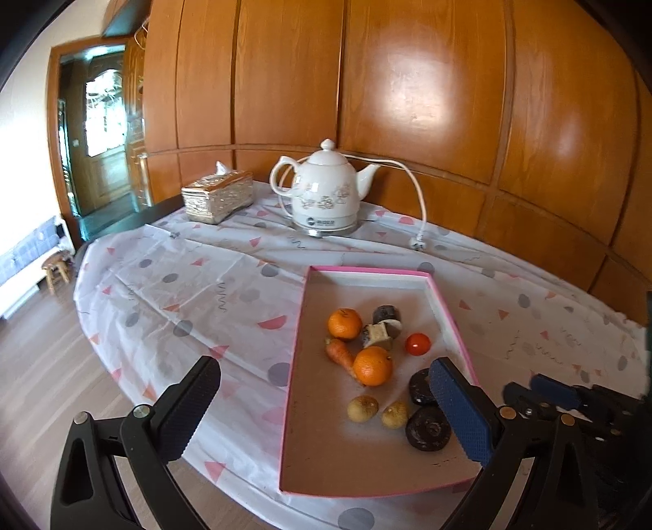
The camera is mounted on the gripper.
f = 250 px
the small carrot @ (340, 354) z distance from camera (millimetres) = 256
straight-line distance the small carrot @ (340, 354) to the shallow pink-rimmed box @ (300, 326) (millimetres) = 56
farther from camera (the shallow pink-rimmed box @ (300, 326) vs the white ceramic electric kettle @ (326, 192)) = white ceramic electric kettle
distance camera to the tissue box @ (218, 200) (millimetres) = 551
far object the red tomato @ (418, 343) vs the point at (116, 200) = point at (116, 200)
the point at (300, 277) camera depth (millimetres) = 394
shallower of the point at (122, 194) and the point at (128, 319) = point at (128, 319)
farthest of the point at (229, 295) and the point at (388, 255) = point at (388, 255)
